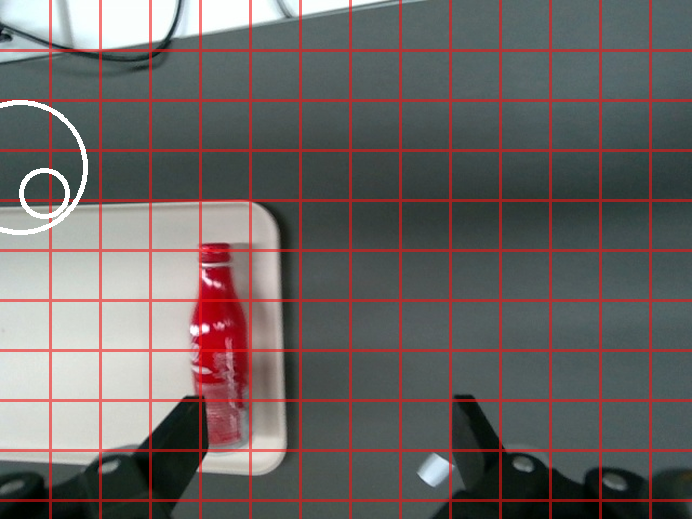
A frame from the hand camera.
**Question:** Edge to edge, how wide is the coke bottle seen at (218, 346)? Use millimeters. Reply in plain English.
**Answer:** 50mm wide.

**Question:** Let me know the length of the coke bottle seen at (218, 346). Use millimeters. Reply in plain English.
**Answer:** around 189mm

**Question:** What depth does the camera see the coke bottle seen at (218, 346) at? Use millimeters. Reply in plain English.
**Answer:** It's 380mm away.

